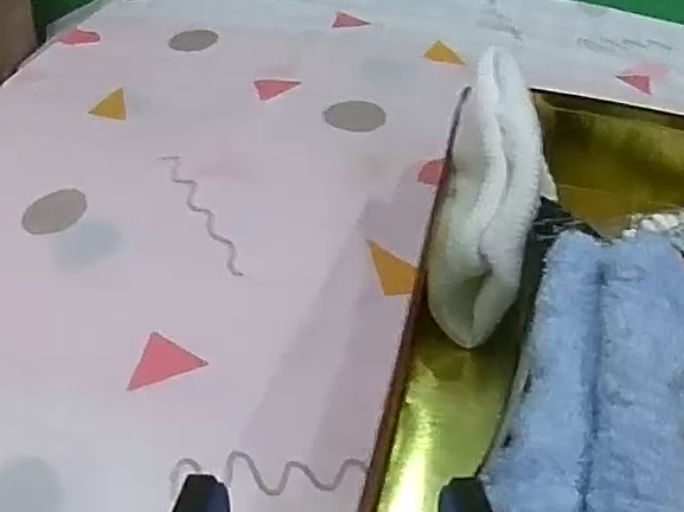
Compare the depth of the white cloth at (497, 168) and the gold tin at (615, 168); which is closer to the camera?
The white cloth.
